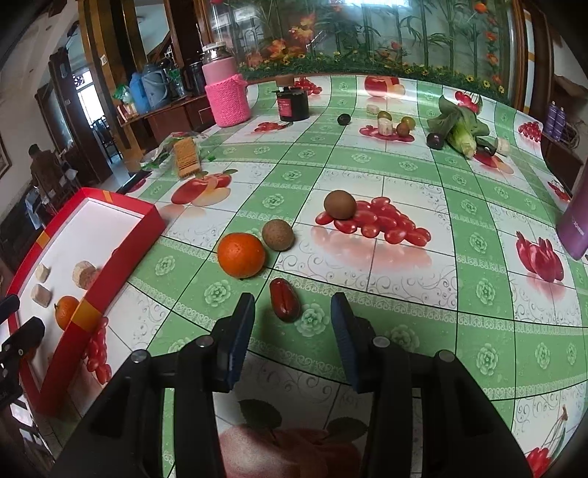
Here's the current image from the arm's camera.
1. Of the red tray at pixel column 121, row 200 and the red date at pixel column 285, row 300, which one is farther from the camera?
The red tray.
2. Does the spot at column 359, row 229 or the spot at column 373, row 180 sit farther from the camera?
The spot at column 373, row 180.
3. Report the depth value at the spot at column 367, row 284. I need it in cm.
14 centimetres.
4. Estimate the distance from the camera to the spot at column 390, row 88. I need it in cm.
37 centimetres.
